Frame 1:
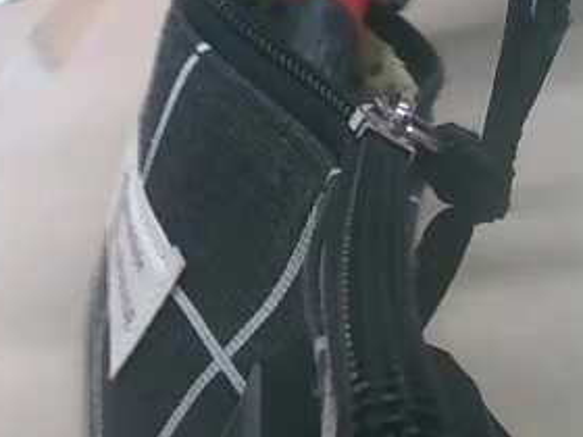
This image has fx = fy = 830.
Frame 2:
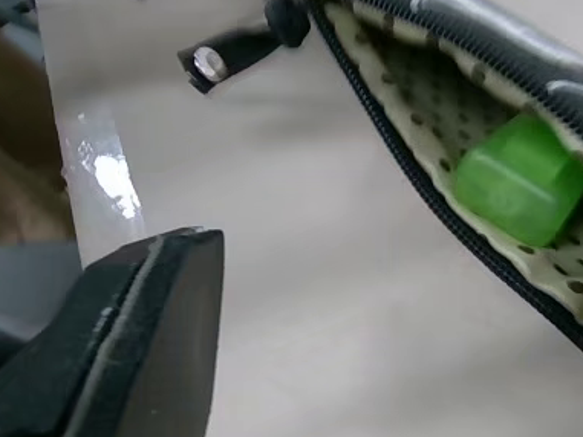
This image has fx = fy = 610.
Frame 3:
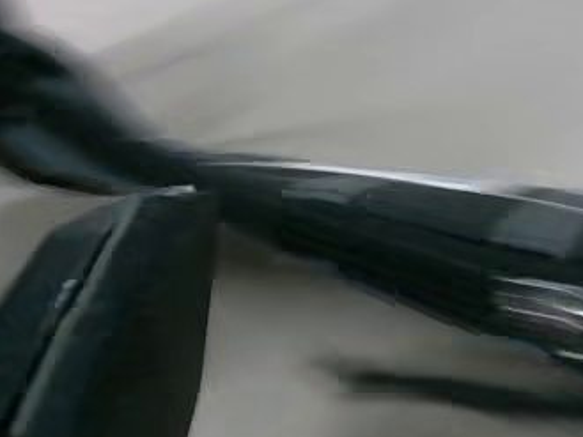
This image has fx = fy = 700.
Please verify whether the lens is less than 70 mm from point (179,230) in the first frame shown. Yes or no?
no

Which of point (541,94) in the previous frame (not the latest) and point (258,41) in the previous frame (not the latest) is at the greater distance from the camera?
point (258,41) in the previous frame (not the latest)

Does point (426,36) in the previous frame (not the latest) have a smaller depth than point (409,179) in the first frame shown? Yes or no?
no

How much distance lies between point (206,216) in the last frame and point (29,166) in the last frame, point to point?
136 mm

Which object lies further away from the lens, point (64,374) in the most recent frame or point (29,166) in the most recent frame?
point (29,166) in the most recent frame

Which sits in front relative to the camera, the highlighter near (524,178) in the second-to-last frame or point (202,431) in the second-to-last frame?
point (202,431) in the second-to-last frame

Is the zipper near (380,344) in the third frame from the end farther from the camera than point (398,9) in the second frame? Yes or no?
no

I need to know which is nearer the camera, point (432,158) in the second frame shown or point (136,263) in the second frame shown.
point (136,263) in the second frame shown

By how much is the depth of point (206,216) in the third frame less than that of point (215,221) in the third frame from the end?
34 mm

